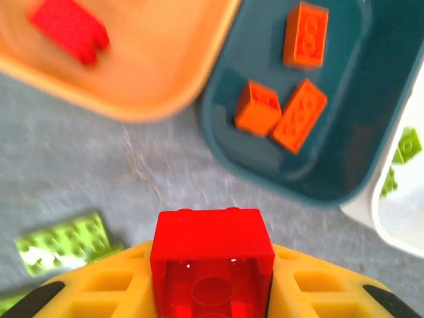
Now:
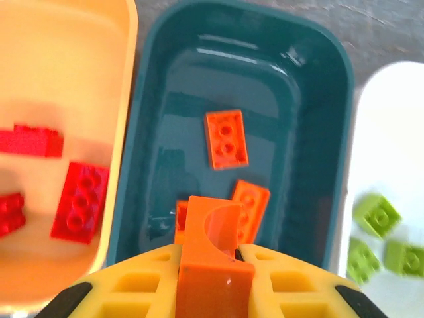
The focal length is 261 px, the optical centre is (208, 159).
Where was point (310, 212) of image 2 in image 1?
[365, 119]
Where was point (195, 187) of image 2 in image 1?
[265, 79]
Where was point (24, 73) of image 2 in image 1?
out of view
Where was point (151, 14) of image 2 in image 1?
out of view
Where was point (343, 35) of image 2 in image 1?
out of view
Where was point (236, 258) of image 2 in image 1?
on the gripper
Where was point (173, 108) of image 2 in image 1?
out of view
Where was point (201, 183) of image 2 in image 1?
[270, 77]
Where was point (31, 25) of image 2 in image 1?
out of view
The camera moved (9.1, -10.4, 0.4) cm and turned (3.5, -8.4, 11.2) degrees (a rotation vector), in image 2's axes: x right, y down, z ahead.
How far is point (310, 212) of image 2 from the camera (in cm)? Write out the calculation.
In image 1: (365, 119)
Lens distortion: small
With the camera's turn undone = (365, 119) rotated by (-3.5, 8.4, -11.2) degrees = (409, 95)
Disparity in y = 95 - 212 = -117 px
Pixels from centre = 95 - 159 = -64 px
Depth = (focal length * move down - pixels from centre * move ahead) / disparity = (261 * (-10.4) - (-64) * 0.4) / (-117) = (-2714.4 - (-25.6)) / (-117) = -2688.8 / (-117) = 23.0 cm
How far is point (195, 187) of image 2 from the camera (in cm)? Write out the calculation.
In image 1: (265, 79)
Lens distortion: small
With the camera's turn undone = (265, 79) rotated by (-3.5, 8.4, -11.2) degrees = (289, 80)
Disparity in y = 80 - 187 = -107 px
Pixels from centre = 80 - 159 = -79 px
Depth = (focal length * move down - pixels from centre * move ahead) / disparity = (261 * (-10.4) - (-79) * 0.4) / (-107) = (-2714.4 - (-31.6)) / (-107) = -2682.8 / (-107) = 25.1 cm
